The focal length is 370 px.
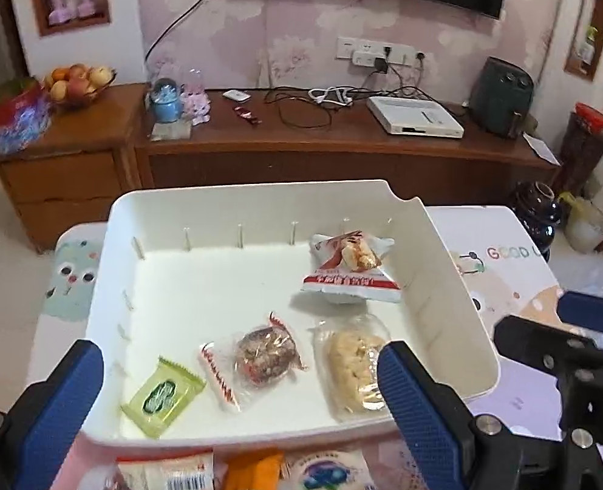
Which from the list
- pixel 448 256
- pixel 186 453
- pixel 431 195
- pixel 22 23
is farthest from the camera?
pixel 431 195

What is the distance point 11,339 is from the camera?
3.012ft

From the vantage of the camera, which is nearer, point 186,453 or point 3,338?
point 186,453

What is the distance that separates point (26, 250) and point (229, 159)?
2.921ft

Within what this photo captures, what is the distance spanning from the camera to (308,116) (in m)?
1.285

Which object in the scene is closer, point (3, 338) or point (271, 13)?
point (3, 338)

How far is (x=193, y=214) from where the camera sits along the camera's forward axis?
378mm

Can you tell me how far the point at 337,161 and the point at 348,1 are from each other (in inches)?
24.98

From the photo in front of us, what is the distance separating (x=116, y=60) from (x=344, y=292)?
1240 millimetres

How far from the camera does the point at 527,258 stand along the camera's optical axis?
475 mm

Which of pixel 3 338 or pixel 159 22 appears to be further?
pixel 159 22

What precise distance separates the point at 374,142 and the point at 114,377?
44.27 inches

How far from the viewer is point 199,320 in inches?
13.96

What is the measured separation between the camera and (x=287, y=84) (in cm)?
141.6

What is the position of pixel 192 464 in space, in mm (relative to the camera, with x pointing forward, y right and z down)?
(221, -70, 155)

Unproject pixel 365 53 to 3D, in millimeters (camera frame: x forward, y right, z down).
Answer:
(1345, 284, -758)

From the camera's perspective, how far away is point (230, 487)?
0.227m

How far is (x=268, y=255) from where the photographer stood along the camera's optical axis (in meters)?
0.422

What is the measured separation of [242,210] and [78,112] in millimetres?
967

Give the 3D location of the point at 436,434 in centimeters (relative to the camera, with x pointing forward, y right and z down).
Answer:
(7.8, 3.4, 4.5)

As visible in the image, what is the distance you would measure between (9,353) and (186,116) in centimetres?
100.6

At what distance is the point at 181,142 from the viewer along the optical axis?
1.107 metres

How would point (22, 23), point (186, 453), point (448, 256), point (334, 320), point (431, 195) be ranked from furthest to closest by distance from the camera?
point (431, 195), point (22, 23), point (334, 320), point (448, 256), point (186, 453)
